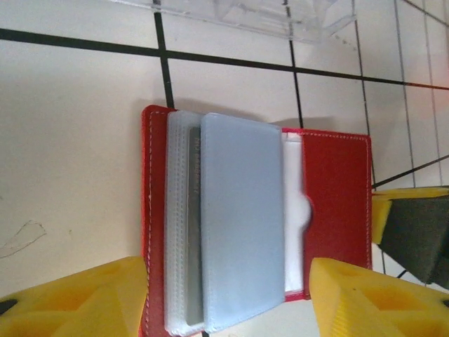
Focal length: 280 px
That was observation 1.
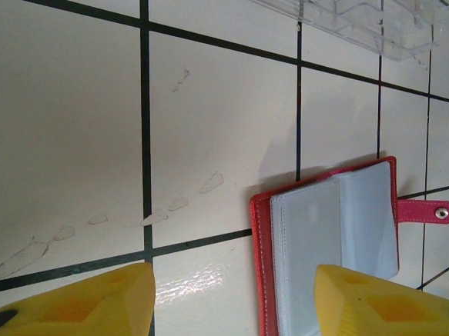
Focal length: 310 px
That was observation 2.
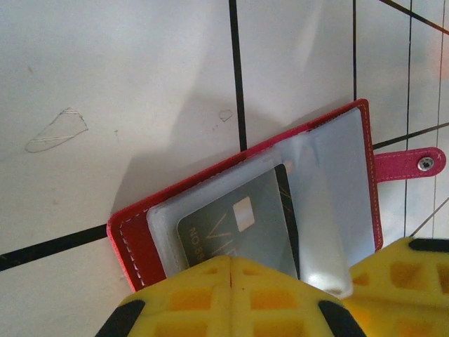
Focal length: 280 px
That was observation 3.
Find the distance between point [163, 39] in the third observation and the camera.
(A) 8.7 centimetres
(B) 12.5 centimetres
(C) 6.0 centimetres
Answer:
(A) 8.7 centimetres
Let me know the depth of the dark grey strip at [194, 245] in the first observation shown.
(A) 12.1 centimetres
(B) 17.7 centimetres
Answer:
(A) 12.1 centimetres
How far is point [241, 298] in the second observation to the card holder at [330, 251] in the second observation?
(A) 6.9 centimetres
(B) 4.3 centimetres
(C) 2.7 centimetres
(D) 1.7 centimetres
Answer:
(A) 6.9 centimetres
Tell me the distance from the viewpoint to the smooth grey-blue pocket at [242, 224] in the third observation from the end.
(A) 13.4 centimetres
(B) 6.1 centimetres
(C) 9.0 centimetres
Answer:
(A) 13.4 centimetres
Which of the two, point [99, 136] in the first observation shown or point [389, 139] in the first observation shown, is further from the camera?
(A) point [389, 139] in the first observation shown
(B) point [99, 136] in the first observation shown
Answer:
(A) point [389, 139] in the first observation shown
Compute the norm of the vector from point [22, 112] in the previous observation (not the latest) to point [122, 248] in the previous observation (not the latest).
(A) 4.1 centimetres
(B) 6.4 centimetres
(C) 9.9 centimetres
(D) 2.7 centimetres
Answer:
(B) 6.4 centimetres
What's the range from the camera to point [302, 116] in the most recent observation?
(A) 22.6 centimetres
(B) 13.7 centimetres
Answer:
(B) 13.7 centimetres
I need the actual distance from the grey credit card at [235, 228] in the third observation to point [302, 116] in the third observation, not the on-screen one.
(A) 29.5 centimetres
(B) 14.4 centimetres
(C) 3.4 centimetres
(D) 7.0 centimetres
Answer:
(D) 7.0 centimetres
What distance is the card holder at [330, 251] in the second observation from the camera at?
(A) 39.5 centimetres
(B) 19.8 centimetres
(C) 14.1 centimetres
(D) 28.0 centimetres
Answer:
(B) 19.8 centimetres
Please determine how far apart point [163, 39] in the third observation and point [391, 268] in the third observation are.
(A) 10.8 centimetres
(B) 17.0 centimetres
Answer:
(A) 10.8 centimetres
